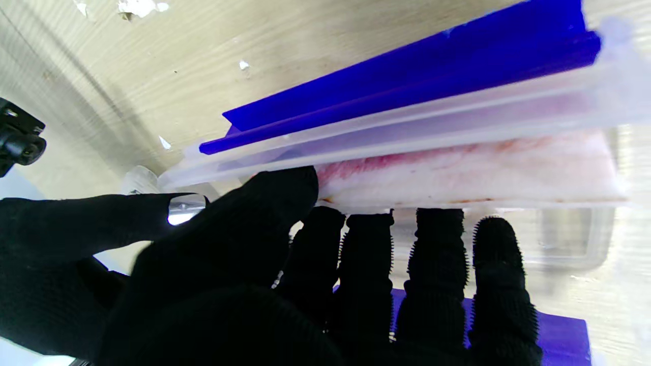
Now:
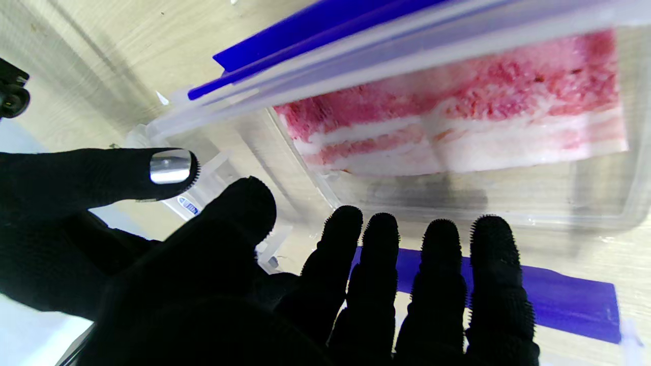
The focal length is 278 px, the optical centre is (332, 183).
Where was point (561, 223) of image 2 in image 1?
[535, 262]
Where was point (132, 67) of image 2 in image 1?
[139, 114]
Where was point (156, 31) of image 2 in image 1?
[167, 86]
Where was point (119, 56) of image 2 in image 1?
[127, 104]
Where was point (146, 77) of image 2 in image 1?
[152, 123]
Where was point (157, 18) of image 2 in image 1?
[170, 75]
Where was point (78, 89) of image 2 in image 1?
[79, 131]
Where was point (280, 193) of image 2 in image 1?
hidden
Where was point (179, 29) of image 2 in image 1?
[189, 86]
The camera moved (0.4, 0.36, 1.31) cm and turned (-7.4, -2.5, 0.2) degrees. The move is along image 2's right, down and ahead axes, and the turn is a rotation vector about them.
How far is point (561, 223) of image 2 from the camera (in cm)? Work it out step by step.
In image 1: (535, 262)
Lens distortion: small
With the camera's turn undone = (535, 262) rotated by (7.4, 2.5, -0.2) degrees = (548, 226)
Disparity in x = 548 - 561 = -13 px
Pixels from centre = 548 - 332 = 216 px
Depth = (focal length × move right - pixels from centre × move ahead) / disparity = (278 × 0.4 - 216 × 1.31) / (-13) = (111.2 - 282.96) / (-13) = -171.76 / (-13) = 13.2 cm
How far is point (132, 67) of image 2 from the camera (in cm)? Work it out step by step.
In image 1: (139, 114)
Lens distortion: small
With the camera's turn undone = (139, 114) rotated by (7.4, 2.5, -0.2) degrees = (149, 78)
Disparity in x = 149 - 132 = 17 px
Pixels from centre = 149 - 332 = -183 px
Depth = (focal length × move right - pixels from centre × move ahead) / disparity = (278 × 0.4 - (-183) × 1.31) / 17 = (111.2 - (-239.73)) / 17 = 350.93 / 17 = 20.6 cm
